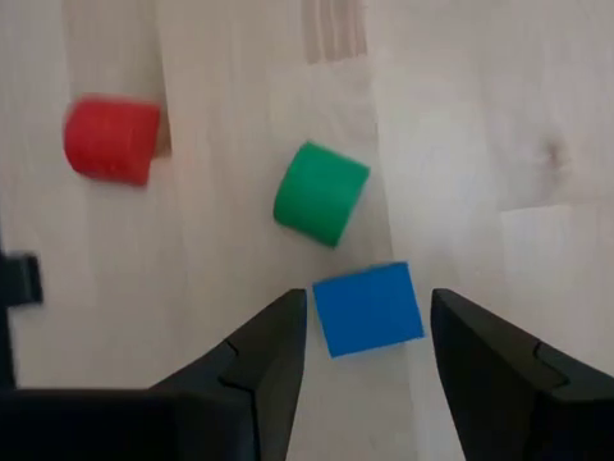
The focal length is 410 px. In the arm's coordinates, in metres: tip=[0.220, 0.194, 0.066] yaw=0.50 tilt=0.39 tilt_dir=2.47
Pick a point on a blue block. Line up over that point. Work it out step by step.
Blue block: at (366, 300)
Spot straight below the gripper: (377, 281)
Gap right in the picture ≈ -0.004 m
Gap up in the picture ≈ -0.007 m
Picture right, in the arm's axes = (cos(yaw), sin(yaw)) = (cos(0.50), sin(0.50)) = (0.878, 0.479)
Picture up, in the arm's axes = (-sin(yaw), cos(yaw)) = (-0.479, 0.878)
Move = gap right × picture right + gap up × picture up = -0.004 × (0.878, 0.479) + (-0.007) × (-0.479, 0.878) = (0.000, -0.008) m
Target = tip + move = (0.220, 0.194) + (0.000, -0.008) = (0.220, 0.186) m
Length of the move = √(0.000² + (-0.008)²) = 0.008 m
Lined up to begin with (within 0.02 m)? 0.008 < 0.02, so yes
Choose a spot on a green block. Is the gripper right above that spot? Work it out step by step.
Green block: at (325, 177)
Spot straight below the gripper: (377, 281)
Gap right in the picture ≈ -0.021 m
Gap up in the picture ≈ 0.040 m
Picture right, in the arm's axes = (cos(yaw), sin(yaw)) = (cos(0.50), sin(0.50)) = (0.878, 0.479)
Picture up, in the arm's axes = (-sin(yaw), cos(yaw)) = (-0.479, 0.878)
Move = gap right × picture right + gap up × picture up = -0.021 × (0.878, 0.479) + 0.040 × (-0.479, 0.878) = (-0.038, 0.025) m
Target = tip + move = (0.220, 0.194) + (-0.038, 0.025) = (0.182, 0.219) m
Length of the move = √((-0.038)² + 0.025²) = 0.045 m
Lined up (within 0.02 m)? 0.045 ≥ 0.02, so no
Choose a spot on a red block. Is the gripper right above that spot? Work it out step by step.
Red block: at (113, 126)
Spot straight below the gripper: (377, 281)
Gap right in the picture ≈ -0.109 m
Gap up in the picture ≈ 0.063 m
Picture right, in the arm's axes = (cos(yaw), sin(yaw)) = (cos(0.50), sin(0.50)) = (0.878, 0.479)
Picture up, in the arm's axes = (-sin(yaw), cos(yaw)) = (-0.479, 0.878)
Move = gap right × picture right + gap up × picture up = -0.109 × (0.878, 0.479) + 0.063 × (-0.479, 0.878) = (-0.126, 0.003) m
Target = tip + move = (0.220, 0.194) + (-0.126, 0.003) = (0.094, 0.197) m
Length of the move = √((-0.126)² + 0.003²) = 0.126 m
Lined up (within 0.02 m)? 0.126 ≥ 0.02, so no
